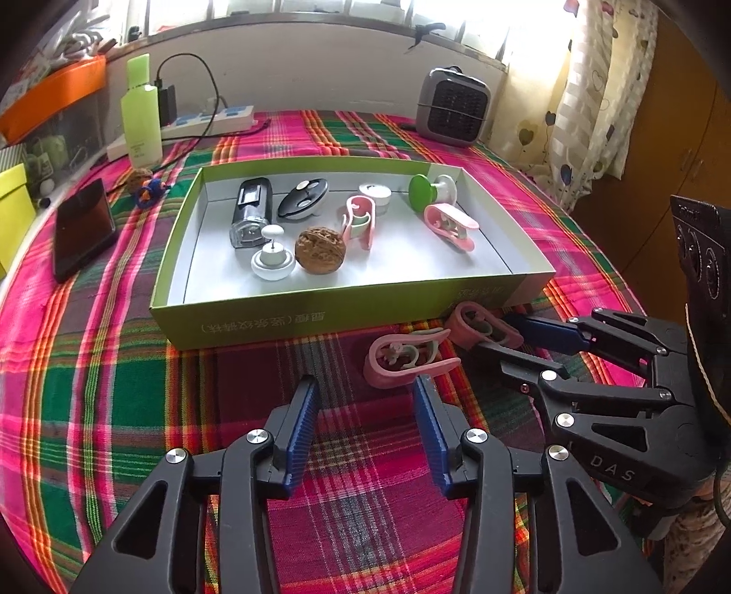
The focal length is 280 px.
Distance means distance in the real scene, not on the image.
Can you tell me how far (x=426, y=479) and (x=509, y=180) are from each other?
0.420 metres

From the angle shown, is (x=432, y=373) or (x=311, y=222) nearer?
(x=432, y=373)

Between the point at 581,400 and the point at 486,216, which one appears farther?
the point at 486,216

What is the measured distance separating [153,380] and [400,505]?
0.438ft

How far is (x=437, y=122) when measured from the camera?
1.200 ft

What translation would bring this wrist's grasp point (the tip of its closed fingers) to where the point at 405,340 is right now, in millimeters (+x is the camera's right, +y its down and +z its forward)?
(19, -20, 4)

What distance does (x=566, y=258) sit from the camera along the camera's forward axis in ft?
0.819

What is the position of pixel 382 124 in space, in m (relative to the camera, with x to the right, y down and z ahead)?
(0.030, -0.324, 0.414)

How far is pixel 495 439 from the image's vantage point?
0.074 metres

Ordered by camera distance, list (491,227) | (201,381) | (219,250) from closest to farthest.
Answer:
(201,381), (219,250), (491,227)

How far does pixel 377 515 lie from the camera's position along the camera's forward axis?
3.80 inches

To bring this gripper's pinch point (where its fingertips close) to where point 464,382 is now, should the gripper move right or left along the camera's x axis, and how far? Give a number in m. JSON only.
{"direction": "right", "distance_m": 0.054}

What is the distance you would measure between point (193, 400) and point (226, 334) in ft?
0.122

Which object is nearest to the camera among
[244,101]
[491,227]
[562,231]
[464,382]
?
[464,382]

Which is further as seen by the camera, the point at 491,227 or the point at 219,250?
the point at 491,227

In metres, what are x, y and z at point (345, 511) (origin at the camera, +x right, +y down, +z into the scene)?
(-0.008, 0.084, 0.096)

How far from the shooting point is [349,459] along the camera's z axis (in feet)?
0.364

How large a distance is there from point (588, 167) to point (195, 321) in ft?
3.461

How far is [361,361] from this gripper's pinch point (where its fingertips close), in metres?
0.014

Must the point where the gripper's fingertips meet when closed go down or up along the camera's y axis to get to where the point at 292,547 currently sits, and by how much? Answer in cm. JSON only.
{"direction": "down", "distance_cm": 6.2}

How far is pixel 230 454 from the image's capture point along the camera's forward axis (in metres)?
0.067

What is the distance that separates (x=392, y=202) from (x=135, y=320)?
21.9 centimetres

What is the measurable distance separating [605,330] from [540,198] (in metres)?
0.320

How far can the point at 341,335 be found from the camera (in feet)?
0.485

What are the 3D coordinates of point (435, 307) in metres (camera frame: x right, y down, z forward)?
(0.038, -0.002, 0.152)

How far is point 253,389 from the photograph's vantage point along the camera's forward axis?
12.2cm

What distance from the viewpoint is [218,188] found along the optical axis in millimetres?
193
